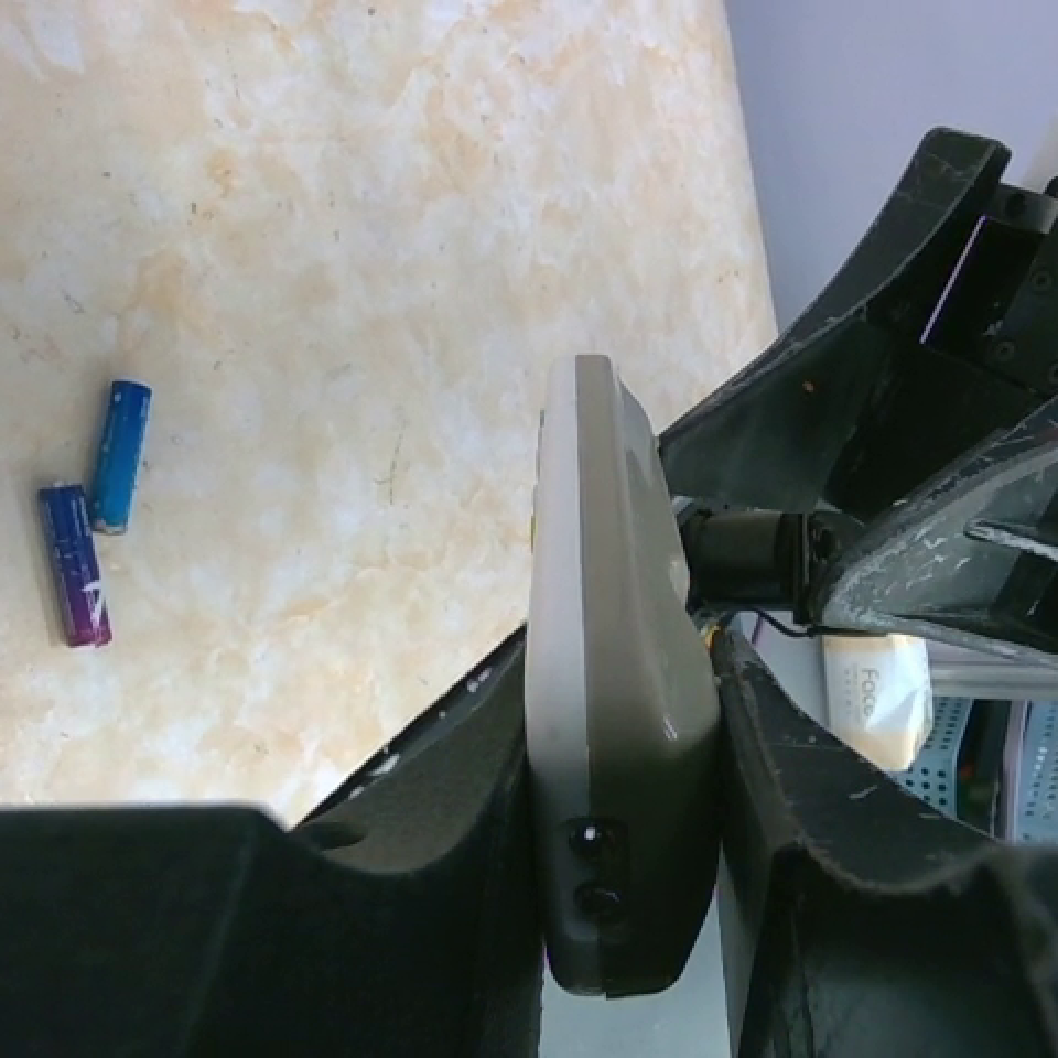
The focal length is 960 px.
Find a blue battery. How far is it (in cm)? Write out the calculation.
Pixel: (128, 397)
Edge pixels: (105, 533), (132, 383)
Size in pixels = √((132 − 105)² + (533 − 383)²) = 152 px
Real size ≈ 4.2 cm
Distance = focal length × real size ÷ size in pixels = 960 × 4.2 ÷ 152 = 26.5 cm
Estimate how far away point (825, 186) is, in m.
0.771
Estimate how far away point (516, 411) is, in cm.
44.5
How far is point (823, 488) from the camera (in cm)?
24.7
